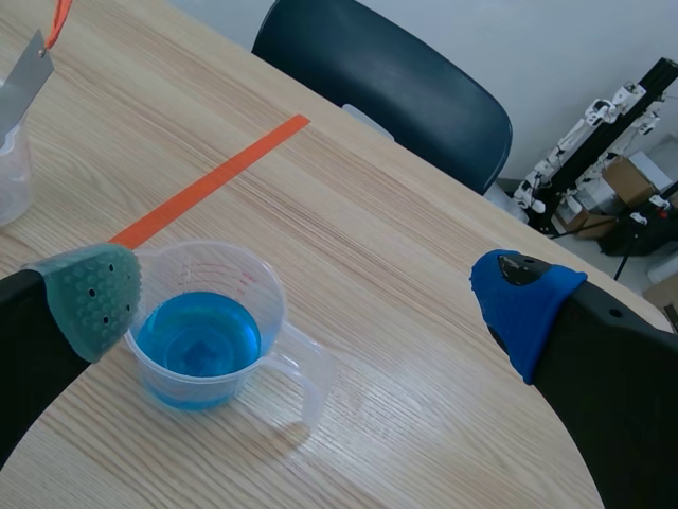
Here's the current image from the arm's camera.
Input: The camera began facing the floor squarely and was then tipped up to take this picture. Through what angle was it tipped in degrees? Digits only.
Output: 42
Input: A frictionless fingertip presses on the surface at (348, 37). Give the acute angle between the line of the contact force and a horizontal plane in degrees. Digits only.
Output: 39
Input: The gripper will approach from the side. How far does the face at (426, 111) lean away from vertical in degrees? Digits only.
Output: 28
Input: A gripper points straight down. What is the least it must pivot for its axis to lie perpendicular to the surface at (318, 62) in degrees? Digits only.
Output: 84
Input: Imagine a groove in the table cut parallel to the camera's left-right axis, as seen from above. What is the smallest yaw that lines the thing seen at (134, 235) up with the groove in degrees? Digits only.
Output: 60
